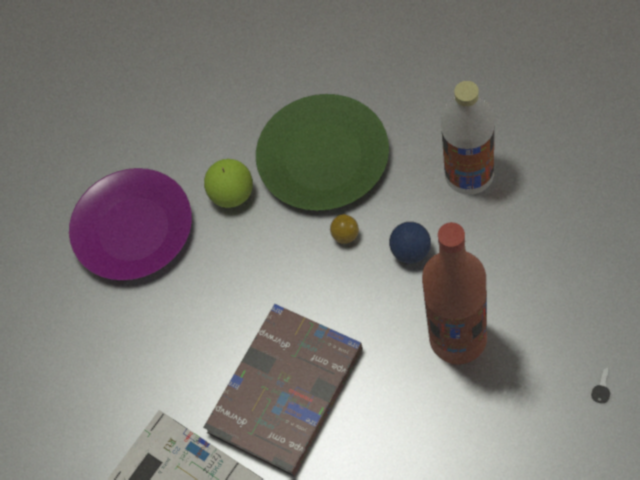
true width of the plate at (130, 224): 0.17 m
the plate at (130, 224) distance from viewpoint: 1.77 m
depth to the ball at (344, 229): 1.69 m
the ball at (344, 229) width estimate: 0.04 m
